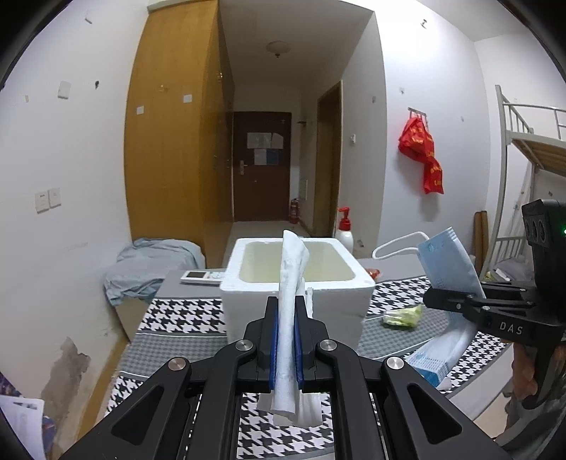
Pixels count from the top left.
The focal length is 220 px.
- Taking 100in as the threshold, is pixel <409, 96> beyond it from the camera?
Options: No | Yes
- No
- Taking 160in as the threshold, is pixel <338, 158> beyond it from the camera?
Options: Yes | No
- No
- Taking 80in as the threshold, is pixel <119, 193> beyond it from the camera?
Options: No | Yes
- No
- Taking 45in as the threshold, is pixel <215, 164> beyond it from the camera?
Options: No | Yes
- Yes
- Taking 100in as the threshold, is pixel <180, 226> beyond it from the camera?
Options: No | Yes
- No
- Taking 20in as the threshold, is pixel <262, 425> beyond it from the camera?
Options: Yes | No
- No
